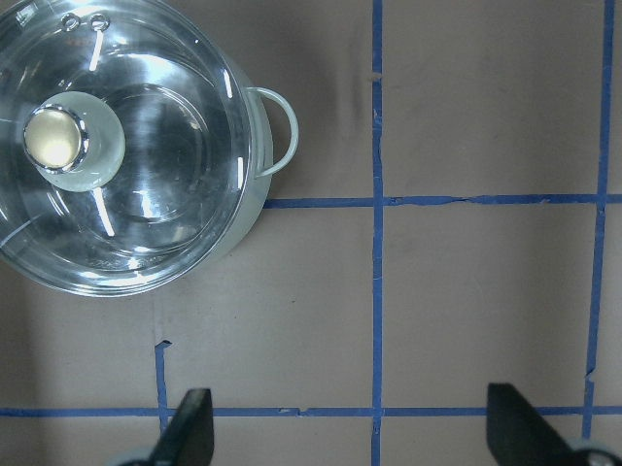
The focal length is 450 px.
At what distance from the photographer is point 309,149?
0.475m

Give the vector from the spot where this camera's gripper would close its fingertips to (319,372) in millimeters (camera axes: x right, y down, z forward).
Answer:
(-8, 99, 343)

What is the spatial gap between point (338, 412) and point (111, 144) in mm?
370

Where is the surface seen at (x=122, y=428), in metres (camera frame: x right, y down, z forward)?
(-0.224, 0.230, 0.517)

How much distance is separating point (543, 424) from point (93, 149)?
296 mm

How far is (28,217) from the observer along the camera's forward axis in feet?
1.244

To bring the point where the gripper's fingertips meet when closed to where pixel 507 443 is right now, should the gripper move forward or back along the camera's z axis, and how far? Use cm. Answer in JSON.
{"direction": "back", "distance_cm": 3.0}

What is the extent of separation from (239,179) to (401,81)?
21.6 cm

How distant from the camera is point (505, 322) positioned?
19.32 inches

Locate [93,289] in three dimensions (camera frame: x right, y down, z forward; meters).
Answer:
(-0.179, 0.048, 0.360)

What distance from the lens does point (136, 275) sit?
36.1 centimetres

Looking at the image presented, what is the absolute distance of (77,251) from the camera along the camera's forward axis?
1.240 ft

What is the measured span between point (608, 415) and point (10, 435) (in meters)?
0.688

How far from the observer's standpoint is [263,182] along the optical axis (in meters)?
0.401

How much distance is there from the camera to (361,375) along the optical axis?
502 mm

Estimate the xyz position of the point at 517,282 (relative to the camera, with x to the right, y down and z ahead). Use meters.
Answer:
(0.217, 0.056, 0.486)

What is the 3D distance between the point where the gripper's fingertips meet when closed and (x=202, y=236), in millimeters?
234

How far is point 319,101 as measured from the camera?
46.9cm

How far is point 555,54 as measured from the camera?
0.457 meters

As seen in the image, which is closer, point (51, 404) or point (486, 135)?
point (486, 135)

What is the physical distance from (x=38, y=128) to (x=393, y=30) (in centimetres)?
33.8

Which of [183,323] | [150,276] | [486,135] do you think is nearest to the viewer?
[150,276]

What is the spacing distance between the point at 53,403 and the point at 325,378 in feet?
1.032

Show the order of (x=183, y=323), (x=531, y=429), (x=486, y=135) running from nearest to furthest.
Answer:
(x=531, y=429), (x=486, y=135), (x=183, y=323)

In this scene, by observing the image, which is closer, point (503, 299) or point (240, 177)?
point (240, 177)

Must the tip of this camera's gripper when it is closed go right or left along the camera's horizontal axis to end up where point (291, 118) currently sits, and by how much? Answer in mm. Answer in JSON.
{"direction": "left", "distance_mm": 31}

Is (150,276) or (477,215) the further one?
(477,215)
